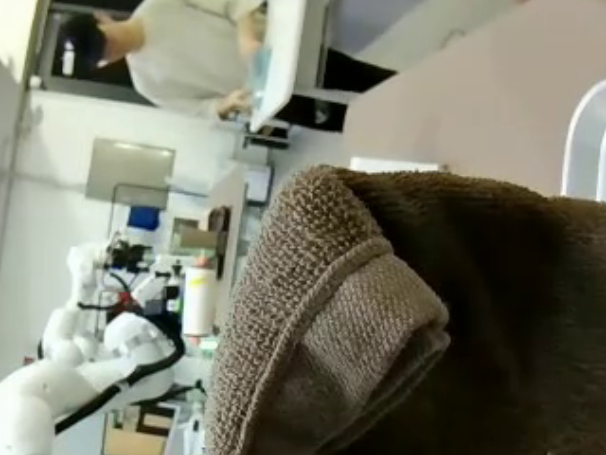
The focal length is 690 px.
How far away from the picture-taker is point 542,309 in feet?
0.54

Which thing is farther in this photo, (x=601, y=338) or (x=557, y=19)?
(x=557, y=19)

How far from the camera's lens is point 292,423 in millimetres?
121

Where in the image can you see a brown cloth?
(442, 372)

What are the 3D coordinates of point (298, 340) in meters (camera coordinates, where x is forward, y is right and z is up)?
(0.120, -0.001, -0.020)

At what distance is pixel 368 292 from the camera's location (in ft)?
0.39

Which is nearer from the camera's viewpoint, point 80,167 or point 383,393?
point 383,393

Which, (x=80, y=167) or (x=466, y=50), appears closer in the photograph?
(x=466, y=50)

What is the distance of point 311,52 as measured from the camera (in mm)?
1881

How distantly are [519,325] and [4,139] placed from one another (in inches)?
236.57

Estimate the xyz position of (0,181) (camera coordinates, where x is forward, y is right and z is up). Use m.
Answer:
(5.521, -2.561, 0.434)

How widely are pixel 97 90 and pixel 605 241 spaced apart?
619.2cm

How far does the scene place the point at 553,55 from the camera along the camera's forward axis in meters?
0.61

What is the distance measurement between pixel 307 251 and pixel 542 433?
9.0 centimetres

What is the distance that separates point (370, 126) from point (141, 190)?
16.308 feet

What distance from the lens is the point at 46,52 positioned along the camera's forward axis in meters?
5.83

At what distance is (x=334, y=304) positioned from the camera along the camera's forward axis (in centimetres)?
11.9

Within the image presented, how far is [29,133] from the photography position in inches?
225.98
